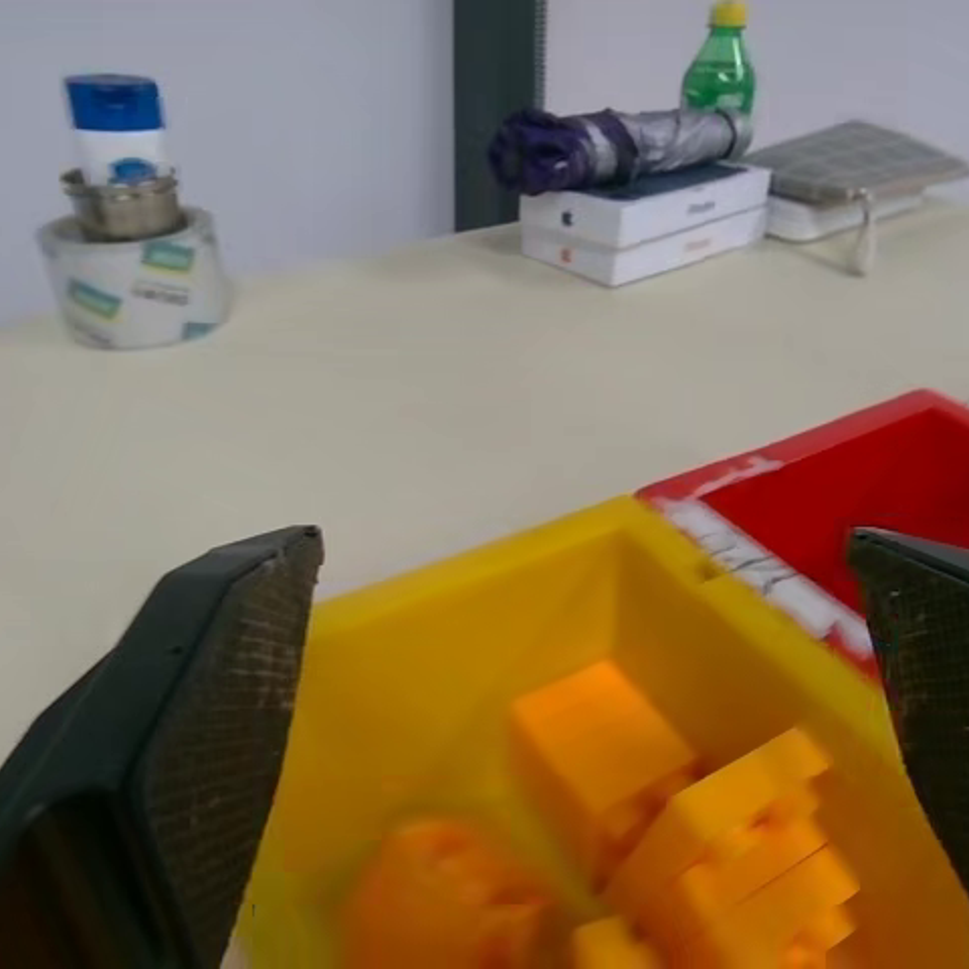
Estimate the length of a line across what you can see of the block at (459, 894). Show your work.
Real size ≈ 4.2 cm
Endpoints: (354, 894), (544, 894)
Size in the image = 544 - 354 = 190 px
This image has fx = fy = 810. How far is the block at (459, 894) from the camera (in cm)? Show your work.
Distance from the camera = focal length * real size / size in the image = 810 * 4.2 / 190 = 17.9 cm
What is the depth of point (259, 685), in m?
0.078
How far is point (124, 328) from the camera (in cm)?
45.3
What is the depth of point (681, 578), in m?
0.185
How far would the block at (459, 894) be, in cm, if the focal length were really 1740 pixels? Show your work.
Distance from the camera = focal length * real size / size in the image = 1740 * 4.2 / 190 = 38.5 cm
